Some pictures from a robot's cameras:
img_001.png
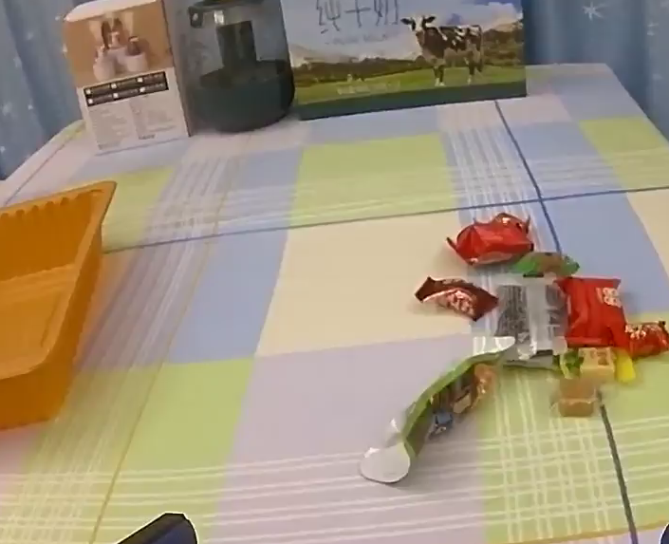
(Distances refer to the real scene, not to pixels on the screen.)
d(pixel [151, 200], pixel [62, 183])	0.175 meters.
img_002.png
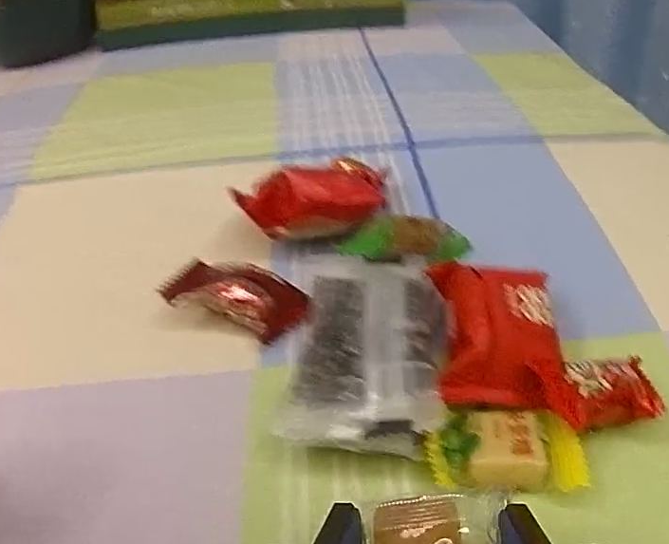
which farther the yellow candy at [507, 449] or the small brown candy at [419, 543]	The yellow candy.
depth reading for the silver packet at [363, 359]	0.210 meters.
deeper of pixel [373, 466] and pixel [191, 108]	Pixel [191, 108].
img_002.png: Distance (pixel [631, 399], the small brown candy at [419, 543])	0.093 meters.
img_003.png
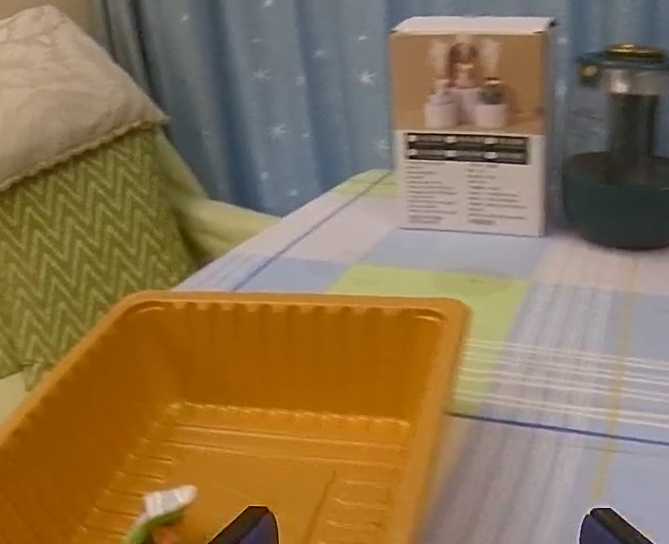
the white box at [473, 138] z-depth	0.593 meters.
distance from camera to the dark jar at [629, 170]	0.543 meters.
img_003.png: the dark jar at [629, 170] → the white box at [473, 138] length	0.135 meters.
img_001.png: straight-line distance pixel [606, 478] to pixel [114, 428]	0.304 meters.
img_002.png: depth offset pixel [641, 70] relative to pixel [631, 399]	0.564 meters.
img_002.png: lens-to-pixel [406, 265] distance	0.255 meters.
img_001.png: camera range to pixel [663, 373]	0.397 meters.
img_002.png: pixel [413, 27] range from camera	0.610 meters.
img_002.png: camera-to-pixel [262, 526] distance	0.186 meters.
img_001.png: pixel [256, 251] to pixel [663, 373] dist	0.341 meters.
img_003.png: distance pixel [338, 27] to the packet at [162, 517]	0.986 meters.
